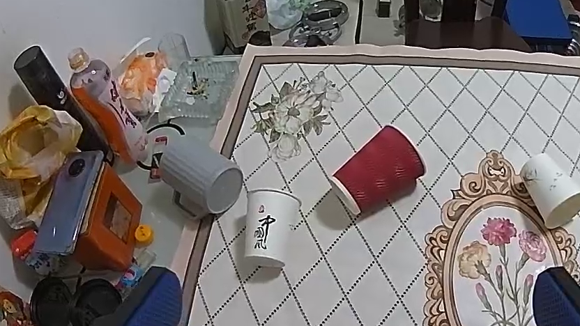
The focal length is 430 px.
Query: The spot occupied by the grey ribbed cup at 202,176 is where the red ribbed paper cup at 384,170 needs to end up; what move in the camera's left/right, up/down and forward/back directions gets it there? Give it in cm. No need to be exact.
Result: 23 cm to the left / 1 cm down / 1 cm back.
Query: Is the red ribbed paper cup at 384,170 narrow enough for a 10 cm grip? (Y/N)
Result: Y.
